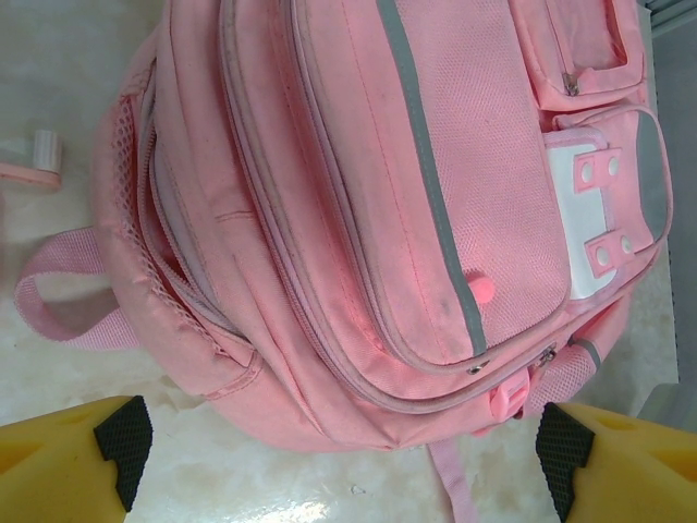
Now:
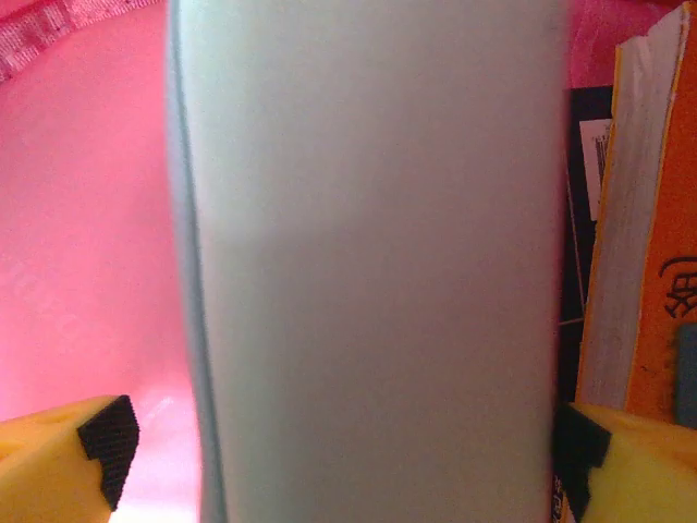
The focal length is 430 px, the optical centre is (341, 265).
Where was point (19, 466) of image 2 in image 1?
on the gripper
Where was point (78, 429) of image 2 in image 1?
on the gripper
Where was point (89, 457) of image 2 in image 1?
on the gripper
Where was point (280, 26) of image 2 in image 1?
out of view
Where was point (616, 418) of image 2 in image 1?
on the gripper
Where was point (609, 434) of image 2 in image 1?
on the gripper
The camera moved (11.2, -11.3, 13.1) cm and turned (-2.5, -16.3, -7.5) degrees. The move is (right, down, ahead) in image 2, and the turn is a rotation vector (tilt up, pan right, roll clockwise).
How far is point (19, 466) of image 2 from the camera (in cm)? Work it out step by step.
Match in image 1: it moves with the camera, so can't triangulate
Depth by eye ~ 6.3 cm
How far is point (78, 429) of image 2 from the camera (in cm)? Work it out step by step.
Match in image 1: it moves with the camera, so can't triangulate
Depth by eye ~ 7.5 cm
